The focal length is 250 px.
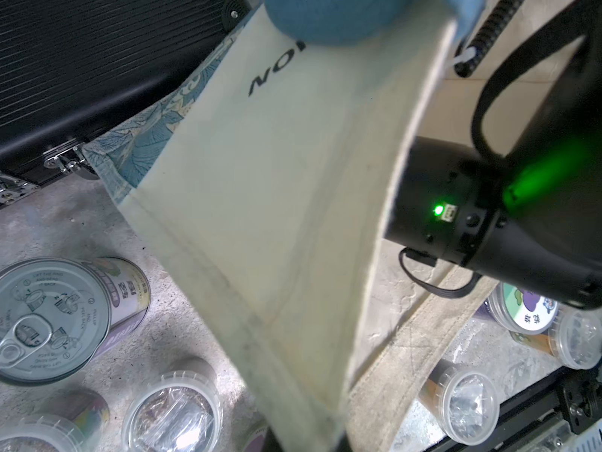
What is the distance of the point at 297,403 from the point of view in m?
0.069

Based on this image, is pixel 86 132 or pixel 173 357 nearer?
pixel 86 132

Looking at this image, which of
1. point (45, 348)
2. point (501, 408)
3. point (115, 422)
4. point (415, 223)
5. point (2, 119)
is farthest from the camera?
point (501, 408)

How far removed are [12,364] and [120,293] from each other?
0.063 metres

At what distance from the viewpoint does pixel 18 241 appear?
0.223 metres

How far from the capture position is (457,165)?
0.401 feet

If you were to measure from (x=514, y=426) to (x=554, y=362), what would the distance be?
11.0 centimetres

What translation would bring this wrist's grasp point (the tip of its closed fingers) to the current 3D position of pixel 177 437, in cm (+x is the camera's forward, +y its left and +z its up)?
(9.3, 9.3, -9.7)

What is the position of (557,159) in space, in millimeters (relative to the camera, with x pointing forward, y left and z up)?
(74, -75, 18)

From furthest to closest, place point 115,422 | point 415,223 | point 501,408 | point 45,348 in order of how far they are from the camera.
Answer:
point 501,408 > point 115,422 > point 45,348 > point 415,223

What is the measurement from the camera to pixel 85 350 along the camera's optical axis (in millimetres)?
164

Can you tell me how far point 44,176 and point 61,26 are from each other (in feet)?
0.357

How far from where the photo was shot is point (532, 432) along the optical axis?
34.1 centimetres

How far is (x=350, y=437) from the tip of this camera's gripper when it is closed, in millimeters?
136

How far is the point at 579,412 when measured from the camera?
35.1 centimetres

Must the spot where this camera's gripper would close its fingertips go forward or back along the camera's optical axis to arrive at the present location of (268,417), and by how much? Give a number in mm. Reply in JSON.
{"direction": "back", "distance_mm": 28}

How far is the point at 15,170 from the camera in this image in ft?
0.622

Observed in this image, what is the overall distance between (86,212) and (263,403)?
25.9 centimetres

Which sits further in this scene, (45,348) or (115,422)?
(115,422)

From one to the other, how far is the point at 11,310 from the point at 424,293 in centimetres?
28.9

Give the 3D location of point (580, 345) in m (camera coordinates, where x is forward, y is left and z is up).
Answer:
(0.294, -0.331, -0.133)

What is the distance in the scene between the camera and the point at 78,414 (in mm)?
194

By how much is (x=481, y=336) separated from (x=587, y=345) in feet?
0.350

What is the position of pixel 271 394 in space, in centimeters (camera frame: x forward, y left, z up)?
(7.1, 0.8, -4.5)

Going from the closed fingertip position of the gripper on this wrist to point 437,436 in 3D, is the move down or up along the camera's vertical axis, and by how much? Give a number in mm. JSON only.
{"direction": "down", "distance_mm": 190}

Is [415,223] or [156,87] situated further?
[156,87]

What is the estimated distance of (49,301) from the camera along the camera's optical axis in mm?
161
